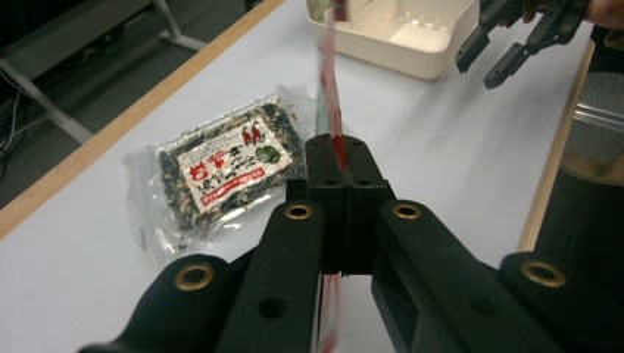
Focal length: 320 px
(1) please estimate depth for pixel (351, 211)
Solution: 8.9 cm.
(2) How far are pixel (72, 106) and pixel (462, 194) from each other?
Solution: 195.0 cm.
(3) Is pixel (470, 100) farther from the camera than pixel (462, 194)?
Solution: Yep.
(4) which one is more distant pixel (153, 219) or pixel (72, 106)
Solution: Pixel (72, 106).
